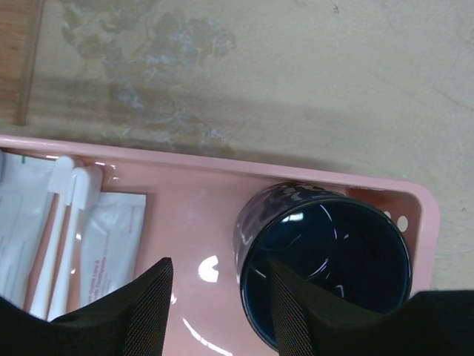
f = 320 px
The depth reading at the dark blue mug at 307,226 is 24.0 cm.
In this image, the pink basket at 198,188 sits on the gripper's left.
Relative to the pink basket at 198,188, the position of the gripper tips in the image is lower.
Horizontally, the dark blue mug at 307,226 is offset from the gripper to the right.
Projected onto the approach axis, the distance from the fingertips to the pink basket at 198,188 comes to 9.1 cm.
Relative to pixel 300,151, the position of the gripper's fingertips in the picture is lower.
